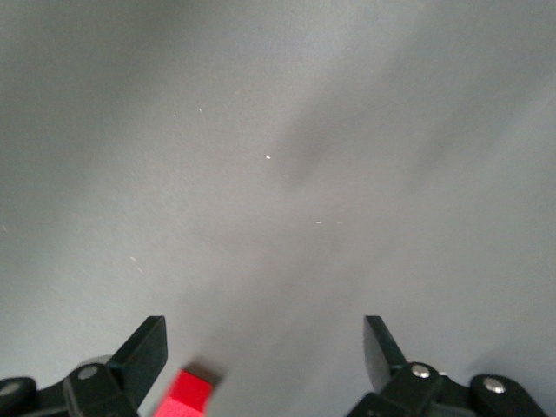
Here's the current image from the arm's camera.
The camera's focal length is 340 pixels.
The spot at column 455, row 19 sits 24.5 cm from the camera.
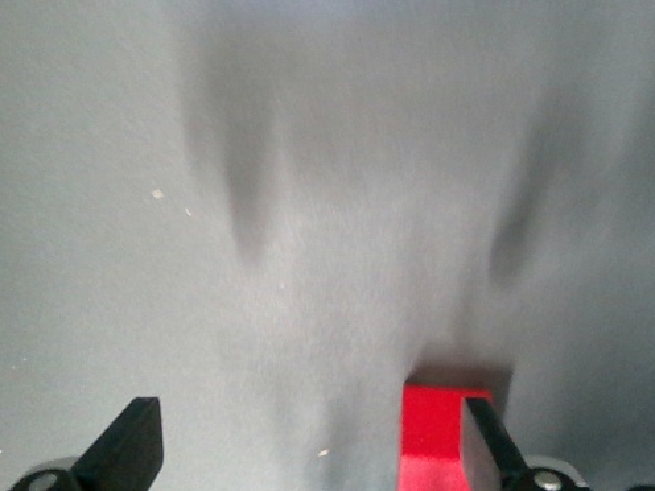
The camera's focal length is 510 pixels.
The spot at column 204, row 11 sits 14.8 cm from the camera.
